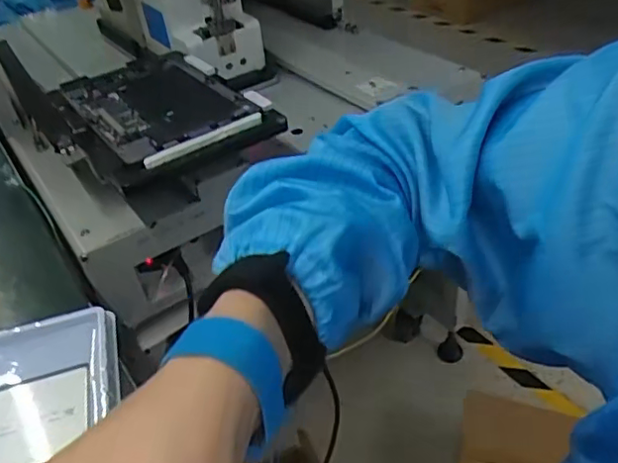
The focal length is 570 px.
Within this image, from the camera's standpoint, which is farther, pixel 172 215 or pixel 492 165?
pixel 172 215

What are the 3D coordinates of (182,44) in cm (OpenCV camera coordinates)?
(-20.7, -30.7, 93.5)

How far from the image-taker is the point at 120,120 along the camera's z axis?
0.720 m

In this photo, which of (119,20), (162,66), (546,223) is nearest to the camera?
(546,223)

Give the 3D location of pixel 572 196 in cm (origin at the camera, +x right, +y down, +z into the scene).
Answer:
(12.1, -1.6, 26.0)

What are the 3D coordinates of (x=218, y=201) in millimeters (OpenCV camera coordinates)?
(-114, -38, 722)

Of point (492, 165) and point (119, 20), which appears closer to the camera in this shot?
point (492, 165)

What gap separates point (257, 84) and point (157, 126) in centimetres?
34.2

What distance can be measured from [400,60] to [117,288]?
64.4 cm

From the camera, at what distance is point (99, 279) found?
0.666m

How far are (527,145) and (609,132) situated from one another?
0.143 feet

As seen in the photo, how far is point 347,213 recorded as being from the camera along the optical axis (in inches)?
10.62

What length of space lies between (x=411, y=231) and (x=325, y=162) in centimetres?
6.0

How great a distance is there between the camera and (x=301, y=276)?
25.5 cm

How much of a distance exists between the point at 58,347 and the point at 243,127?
31.8cm

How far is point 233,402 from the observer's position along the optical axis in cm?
19.9

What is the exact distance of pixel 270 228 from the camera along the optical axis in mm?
268

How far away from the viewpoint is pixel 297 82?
3.149 ft

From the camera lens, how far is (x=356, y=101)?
86.8cm

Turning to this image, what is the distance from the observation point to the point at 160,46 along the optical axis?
1053mm

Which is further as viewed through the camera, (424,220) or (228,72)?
(228,72)

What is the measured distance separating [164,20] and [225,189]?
1.354 ft

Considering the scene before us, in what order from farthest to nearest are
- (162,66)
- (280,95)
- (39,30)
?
(39,30) > (280,95) > (162,66)
